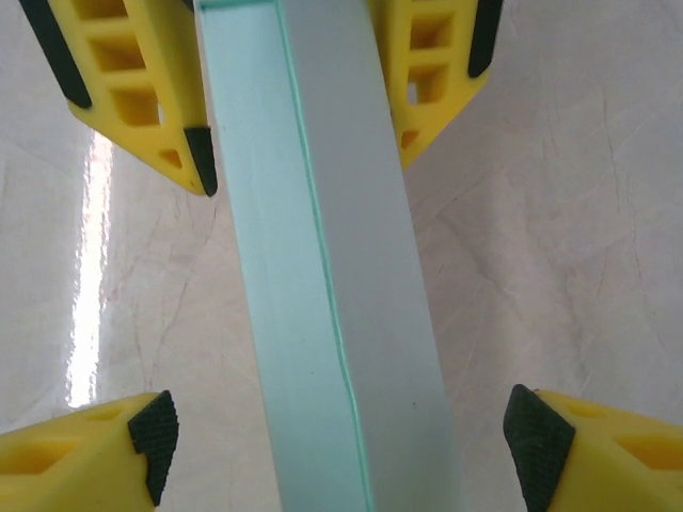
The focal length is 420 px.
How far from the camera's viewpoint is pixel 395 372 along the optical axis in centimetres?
8.8

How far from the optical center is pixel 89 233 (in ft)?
0.62

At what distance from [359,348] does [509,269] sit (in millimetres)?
145

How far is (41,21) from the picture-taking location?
8.9cm

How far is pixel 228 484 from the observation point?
0.19 meters

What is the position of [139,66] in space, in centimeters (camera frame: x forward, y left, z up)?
(10.9, 5.2, 5.0)

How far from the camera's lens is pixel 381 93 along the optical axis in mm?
101

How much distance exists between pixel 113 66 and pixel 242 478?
169 mm

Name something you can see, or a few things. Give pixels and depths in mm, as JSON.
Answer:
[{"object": "box", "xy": [320, 268], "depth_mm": 85}]

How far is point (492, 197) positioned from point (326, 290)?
150 mm

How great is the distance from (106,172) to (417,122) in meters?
0.15

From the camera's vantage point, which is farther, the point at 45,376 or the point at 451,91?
the point at 45,376

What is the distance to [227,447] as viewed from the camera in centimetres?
18.7

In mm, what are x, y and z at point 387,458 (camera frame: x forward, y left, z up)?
(83, -10, -40)

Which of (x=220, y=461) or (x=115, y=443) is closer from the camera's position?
(x=115, y=443)

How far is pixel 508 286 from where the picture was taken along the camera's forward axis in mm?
204

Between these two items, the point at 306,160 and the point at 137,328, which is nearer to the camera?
the point at 306,160

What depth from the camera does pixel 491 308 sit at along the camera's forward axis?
20.3 centimetres
